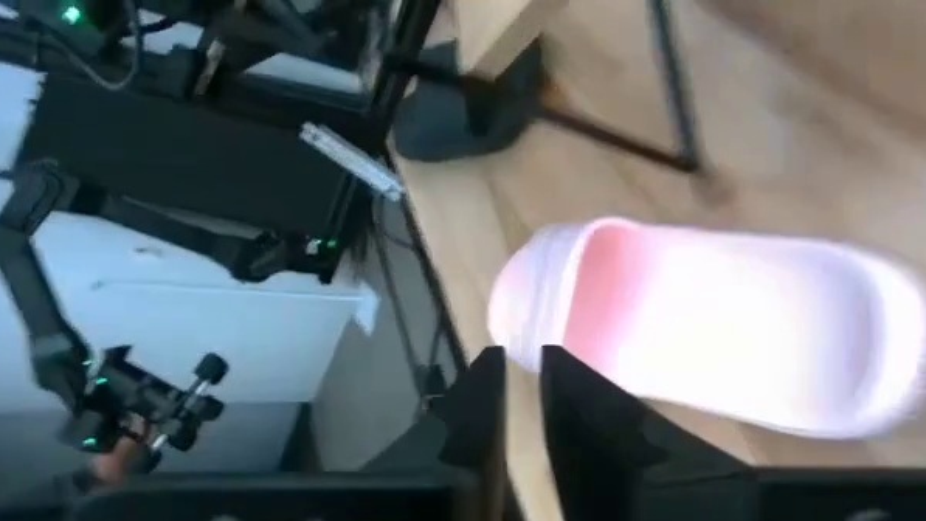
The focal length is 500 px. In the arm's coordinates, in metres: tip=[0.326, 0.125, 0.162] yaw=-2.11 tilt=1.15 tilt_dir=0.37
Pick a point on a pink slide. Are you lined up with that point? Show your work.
Pink slide: pixel (771, 331)
Spot straight below the gripper: (892, 381)
Gap right in the picture ≈ -0.045 m
Gap up in the picture ≈ 0.025 m
Picture right, in the arm's axes = (cos(yaw), sin(yaw)) = (cos(-2.11), sin(-2.11)) = (-0.513, -0.858)
Picture up, in the arm's axes = (-sin(yaw), cos(yaw)) = (0.858, -0.513)
Move = gap right * picture right + gap up * picture up = -0.045 * (-0.513, -0.858) + 0.025 * (0.858, -0.513) = (0.045, 0.026) m
New position = tip + move = (0.326, 0.125) + (0.045, 0.026) = (0.371, 0.151) m
Length of the move = sqrt(0.045^2 + 0.026^2) = 0.052 m
Lined up (within 0.02 m)? 0.052 >= 0.02, so no
